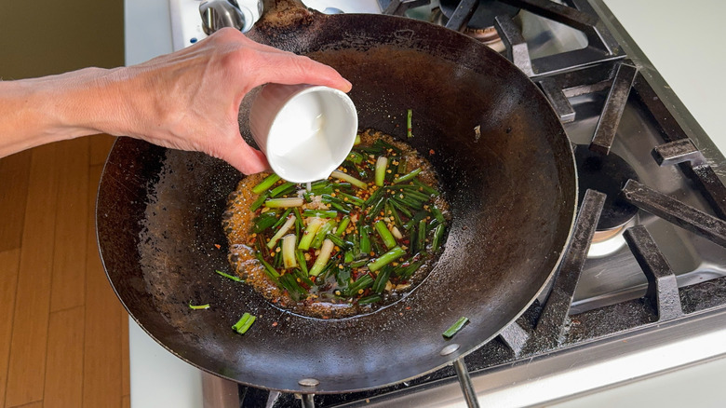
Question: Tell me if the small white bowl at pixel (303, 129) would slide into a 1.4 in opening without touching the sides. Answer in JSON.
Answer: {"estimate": false}

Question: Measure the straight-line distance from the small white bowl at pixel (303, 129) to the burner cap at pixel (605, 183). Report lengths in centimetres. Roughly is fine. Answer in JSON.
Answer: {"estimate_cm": 22}

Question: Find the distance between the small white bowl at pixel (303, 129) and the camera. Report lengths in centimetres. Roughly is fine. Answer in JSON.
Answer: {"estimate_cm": 46}

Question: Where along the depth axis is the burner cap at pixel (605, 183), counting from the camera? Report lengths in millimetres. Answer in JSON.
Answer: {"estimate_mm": 466}

